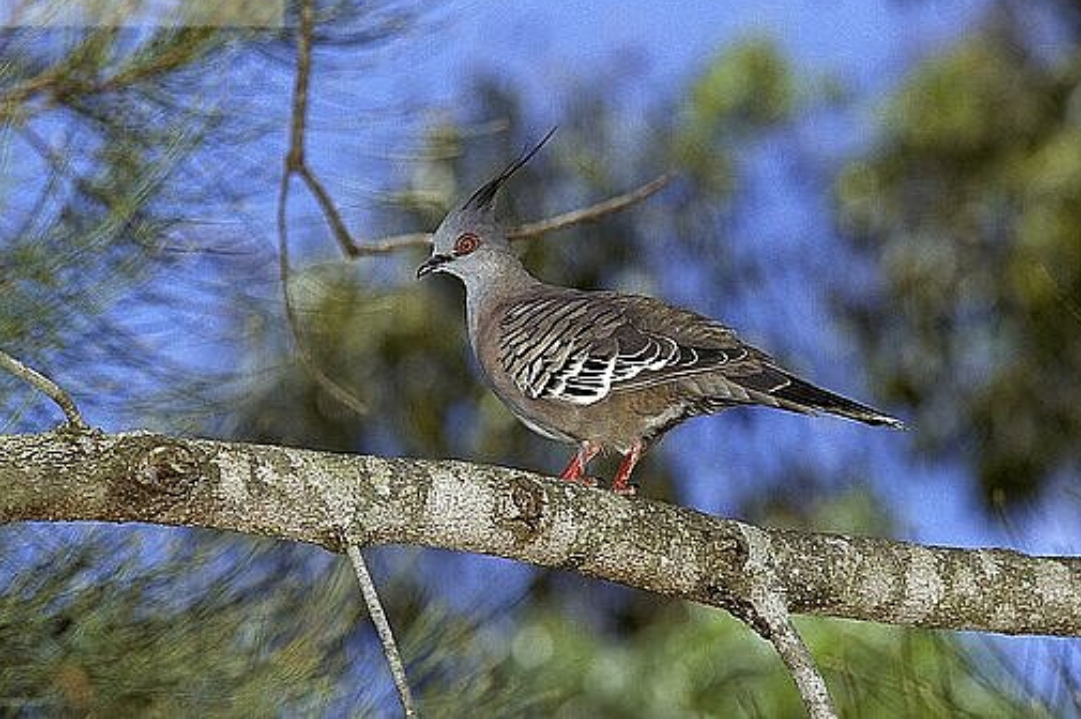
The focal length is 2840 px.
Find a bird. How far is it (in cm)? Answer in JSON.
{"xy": [604, 349], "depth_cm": 172.8}
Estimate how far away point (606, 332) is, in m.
1.736
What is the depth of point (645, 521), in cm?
163.3
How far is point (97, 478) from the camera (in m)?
1.502
